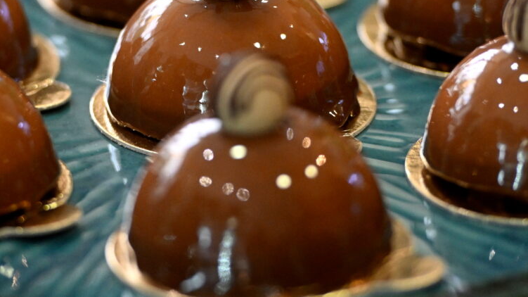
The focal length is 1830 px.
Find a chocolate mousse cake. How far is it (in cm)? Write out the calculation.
Position in the image: (257, 197)
Endpoints: (136, 188), (384, 210)
Size in the image = sqrt((384 - 136)^2 + (210 - 188)^2) = 249 px
True size ≈ 6.3 cm
Distance = focal length * true size / size in the image = 1830 * 6.3 / 249 = 46.3 cm
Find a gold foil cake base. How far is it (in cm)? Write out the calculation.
Position in the image: (382, 279)
Endpoints: (108, 265), (442, 271)
Size in the image = sqrt((442 - 108)^2 + (271 - 265)^2) = 334 px
True size ≈ 8.8 cm
Distance = focal length * true size / size in the image = 1830 * 8.8 / 334 = 48.2 cm
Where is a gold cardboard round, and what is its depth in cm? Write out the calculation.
Position in the image: (151, 144)
Endpoints: (95, 124), (374, 114)
Size in the image = sqrt((374 - 95)^2 + (124 - 114)^2) = 279 px
True size ≈ 8.6 cm
Distance = focal length * true size / size in the image = 1830 * 8.6 / 279 = 56.4 cm
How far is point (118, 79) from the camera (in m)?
0.562
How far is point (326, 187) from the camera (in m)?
0.468
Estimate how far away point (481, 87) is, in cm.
51.2
